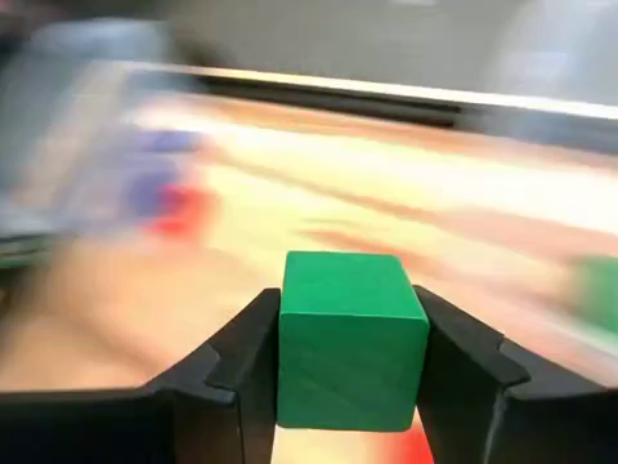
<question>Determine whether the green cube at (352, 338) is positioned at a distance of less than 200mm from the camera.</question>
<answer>Yes.</answer>
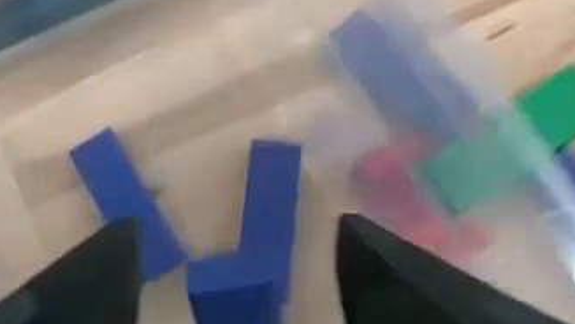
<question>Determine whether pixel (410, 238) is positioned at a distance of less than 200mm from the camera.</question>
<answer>No.</answer>
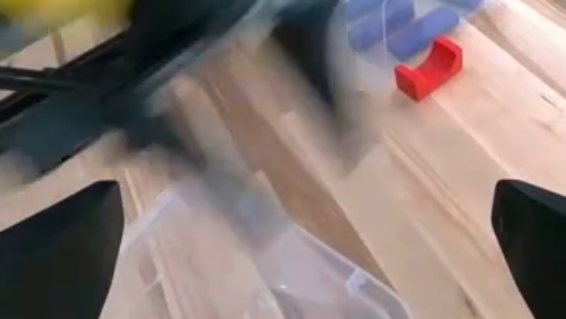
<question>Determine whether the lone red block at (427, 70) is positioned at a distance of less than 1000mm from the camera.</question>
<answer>Yes.</answer>
